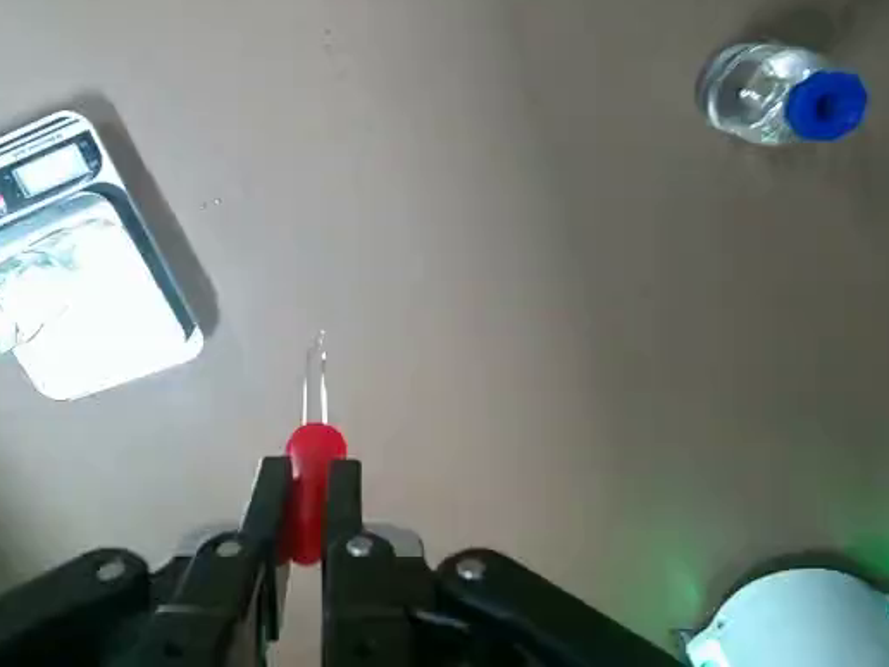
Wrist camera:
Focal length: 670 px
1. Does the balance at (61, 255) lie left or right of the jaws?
My answer: left.
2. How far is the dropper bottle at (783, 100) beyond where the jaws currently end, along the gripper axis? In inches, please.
8.4 in in the pointing direction.
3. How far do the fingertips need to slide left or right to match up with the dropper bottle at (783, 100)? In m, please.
Maybe 0.239 m right.
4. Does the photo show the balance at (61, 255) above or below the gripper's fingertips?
In the photo, the balance at (61, 255) is above the gripper's fingertips.
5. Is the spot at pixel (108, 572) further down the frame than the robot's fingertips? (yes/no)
Yes.
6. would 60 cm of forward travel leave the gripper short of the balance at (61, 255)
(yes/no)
no
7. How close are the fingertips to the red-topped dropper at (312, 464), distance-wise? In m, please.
Roughly 0.006 m.
